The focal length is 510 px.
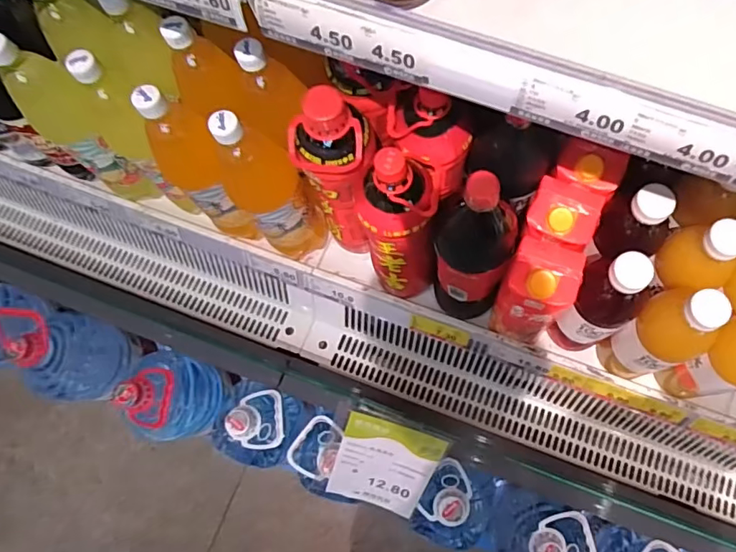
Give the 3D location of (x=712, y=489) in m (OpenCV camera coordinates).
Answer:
(0.530, 0.329, 0.715)

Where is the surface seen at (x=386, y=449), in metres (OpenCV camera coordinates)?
(0.028, 0.246, 0.717)

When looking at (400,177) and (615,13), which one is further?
(400,177)

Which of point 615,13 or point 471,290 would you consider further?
point 471,290

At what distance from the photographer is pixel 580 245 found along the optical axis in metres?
0.531

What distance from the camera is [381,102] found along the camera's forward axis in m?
0.561

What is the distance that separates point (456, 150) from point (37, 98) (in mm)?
470

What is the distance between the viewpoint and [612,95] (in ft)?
1.189

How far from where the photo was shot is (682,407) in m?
0.643

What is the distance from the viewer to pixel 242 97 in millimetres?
579

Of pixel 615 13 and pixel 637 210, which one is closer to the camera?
pixel 615 13

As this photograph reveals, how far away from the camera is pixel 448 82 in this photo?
41.0 centimetres

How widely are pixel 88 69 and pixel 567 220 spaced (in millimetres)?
511

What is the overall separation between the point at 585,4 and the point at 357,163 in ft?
0.811

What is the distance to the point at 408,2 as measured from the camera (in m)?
0.385

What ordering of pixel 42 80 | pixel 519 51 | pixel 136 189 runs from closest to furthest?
pixel 519 51 < pixel 42 80 < pixel 136 189

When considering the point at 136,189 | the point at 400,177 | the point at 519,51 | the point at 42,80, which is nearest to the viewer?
the point at 519,51

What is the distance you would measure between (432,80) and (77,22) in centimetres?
44.8

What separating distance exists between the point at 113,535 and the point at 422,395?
752 millimetres

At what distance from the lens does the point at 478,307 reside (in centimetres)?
70.5

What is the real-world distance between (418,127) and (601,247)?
26.0 cm

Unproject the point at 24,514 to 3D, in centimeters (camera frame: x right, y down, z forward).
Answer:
(-68.7, 48.4, 110.1)

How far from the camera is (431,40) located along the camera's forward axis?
0.393 meters
